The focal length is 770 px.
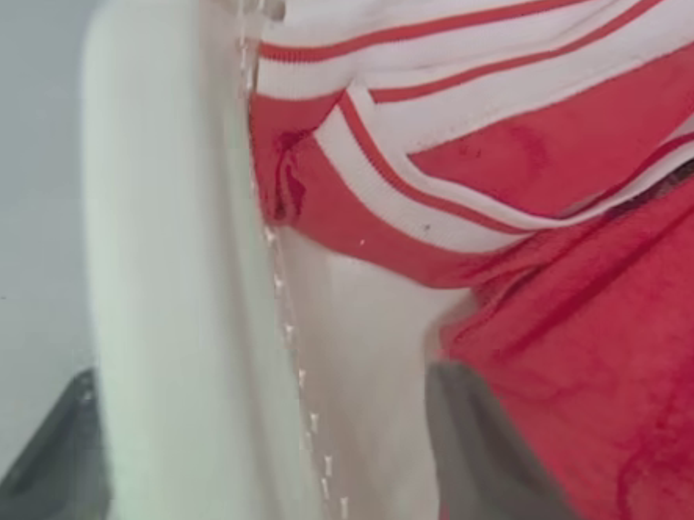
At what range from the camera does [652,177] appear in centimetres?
21.8

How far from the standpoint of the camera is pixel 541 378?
216 mm

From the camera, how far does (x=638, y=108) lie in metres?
0.220

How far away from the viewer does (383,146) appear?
0.221m

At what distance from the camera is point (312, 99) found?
0.217 m

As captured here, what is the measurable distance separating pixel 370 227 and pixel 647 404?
3.56 inches

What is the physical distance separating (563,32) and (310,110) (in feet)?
0.248

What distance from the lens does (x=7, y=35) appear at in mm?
236

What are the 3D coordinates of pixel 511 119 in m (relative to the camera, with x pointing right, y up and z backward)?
(0.046, 0.039, -0.223)

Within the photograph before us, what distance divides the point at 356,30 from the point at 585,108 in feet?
0.219

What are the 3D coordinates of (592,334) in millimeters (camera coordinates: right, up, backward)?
(67, -20, -214)

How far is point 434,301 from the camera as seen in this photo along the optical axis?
0.240 m

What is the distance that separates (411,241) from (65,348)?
113 millimetres

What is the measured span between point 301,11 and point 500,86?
0.061 m

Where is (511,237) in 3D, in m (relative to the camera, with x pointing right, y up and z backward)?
(0.047, 0.006, -0.225)

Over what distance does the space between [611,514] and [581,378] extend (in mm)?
39

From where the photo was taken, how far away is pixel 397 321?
0.239m

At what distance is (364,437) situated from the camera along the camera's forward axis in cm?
23.3
